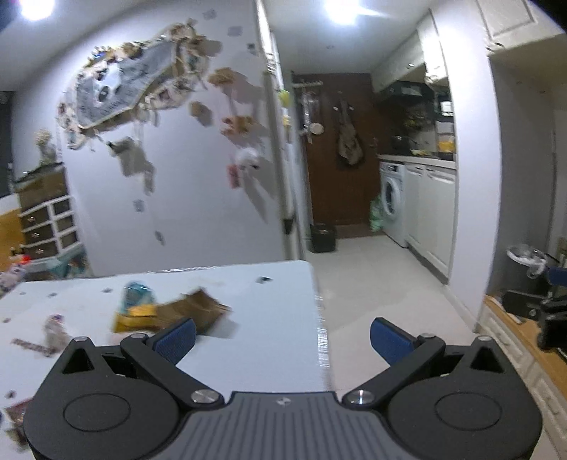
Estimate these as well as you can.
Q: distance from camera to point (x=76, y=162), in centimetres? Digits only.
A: 102.3
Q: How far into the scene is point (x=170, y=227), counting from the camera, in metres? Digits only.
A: 1.150
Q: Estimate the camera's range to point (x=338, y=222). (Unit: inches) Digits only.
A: 126.5
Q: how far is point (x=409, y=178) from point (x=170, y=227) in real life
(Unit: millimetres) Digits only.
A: 1954
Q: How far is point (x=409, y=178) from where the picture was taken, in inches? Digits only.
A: 81.3
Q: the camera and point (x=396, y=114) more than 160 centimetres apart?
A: Yep.
